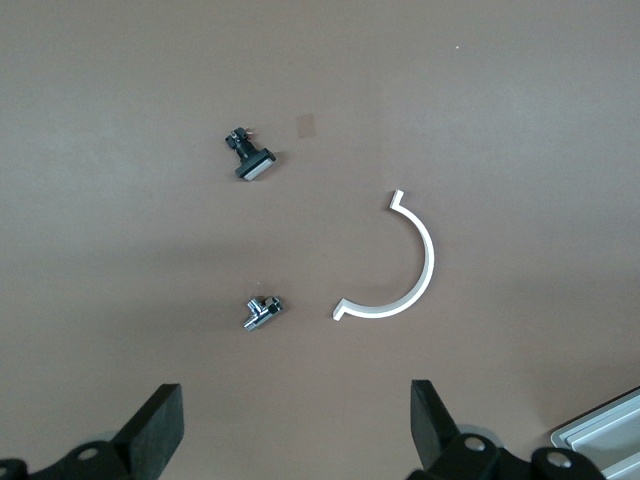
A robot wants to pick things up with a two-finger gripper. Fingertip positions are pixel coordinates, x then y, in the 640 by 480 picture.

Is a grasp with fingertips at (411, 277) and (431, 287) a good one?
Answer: Yes

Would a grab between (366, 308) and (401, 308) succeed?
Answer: No

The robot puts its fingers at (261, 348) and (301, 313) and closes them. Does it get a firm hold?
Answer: No

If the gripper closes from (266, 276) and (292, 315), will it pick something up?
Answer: No

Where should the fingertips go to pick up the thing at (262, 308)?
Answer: [[248, 292], [271, 323]]

